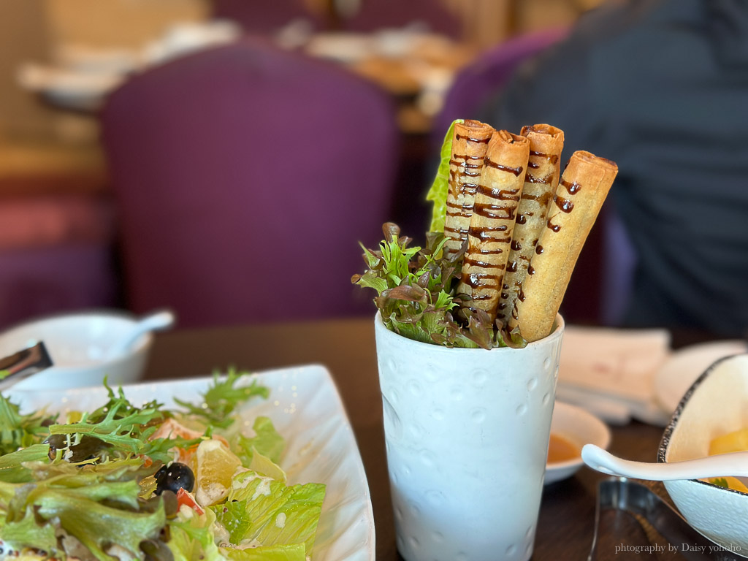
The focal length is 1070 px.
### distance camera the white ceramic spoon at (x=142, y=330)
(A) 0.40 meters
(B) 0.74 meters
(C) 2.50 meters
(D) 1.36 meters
B

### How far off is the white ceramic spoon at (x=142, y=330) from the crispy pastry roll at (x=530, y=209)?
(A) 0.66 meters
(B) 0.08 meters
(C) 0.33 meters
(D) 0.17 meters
C

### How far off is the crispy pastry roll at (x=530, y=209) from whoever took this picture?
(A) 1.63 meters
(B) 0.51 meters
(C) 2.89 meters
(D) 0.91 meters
B

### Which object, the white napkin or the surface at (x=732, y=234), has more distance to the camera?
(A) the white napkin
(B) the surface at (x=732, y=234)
B

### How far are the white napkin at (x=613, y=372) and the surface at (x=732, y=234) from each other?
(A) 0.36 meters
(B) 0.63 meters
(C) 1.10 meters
A

